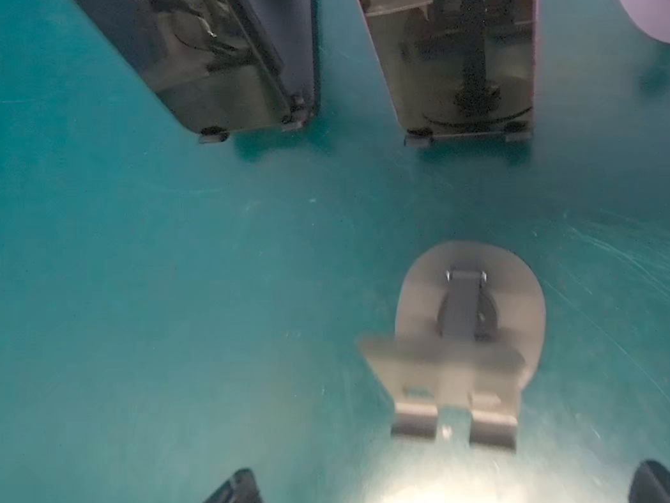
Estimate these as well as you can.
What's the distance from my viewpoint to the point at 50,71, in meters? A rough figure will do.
0.37 meters

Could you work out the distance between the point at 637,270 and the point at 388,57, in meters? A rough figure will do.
0.16 meters

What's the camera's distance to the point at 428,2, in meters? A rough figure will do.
0.17 meters

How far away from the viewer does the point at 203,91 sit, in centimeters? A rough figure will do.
25 centimeters

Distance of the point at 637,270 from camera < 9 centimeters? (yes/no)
no

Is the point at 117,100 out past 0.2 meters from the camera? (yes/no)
yes

